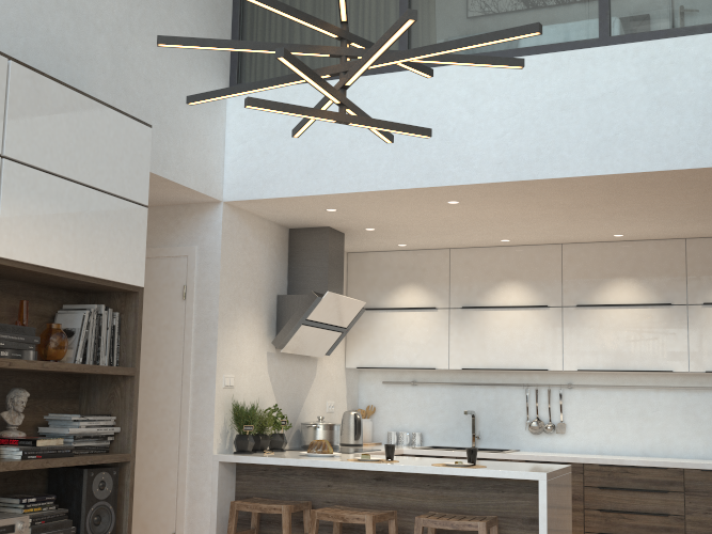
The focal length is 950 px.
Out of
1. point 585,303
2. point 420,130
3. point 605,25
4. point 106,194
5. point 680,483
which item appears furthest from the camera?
point 585,303

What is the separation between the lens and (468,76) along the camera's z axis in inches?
212

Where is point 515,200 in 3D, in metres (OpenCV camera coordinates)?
(0.94, -0.40, 5.69)

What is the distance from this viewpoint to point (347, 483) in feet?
18.2

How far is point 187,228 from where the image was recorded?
19.5 feet

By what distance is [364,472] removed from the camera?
5.52 metres

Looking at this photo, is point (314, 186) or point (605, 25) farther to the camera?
point (314, 186)

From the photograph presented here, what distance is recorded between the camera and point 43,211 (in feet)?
12.4

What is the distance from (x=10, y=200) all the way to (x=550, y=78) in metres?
2.98

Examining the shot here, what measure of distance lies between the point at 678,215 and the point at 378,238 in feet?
6.99

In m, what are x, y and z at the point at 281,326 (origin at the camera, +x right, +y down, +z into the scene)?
(-0.52, 0.41, 6.49)

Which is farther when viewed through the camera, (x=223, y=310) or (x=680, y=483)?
(x=680, y=483)

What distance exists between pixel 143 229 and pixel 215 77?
1710 mm

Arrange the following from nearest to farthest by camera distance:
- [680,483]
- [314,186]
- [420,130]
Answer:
1. [420,130]
2. [314,186]
3. [680,483]

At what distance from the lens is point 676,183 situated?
5200 mm

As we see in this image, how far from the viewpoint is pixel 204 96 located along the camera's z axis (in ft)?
9.98

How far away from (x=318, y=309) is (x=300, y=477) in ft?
4.05

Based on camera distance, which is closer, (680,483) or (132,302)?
(132,302)

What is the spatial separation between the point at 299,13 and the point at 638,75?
9.59 feet

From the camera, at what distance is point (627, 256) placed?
698cm

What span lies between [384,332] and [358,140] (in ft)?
7.76

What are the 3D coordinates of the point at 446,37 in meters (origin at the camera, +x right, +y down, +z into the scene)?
(0.52, -1.32, 5.52)

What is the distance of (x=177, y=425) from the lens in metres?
5.77
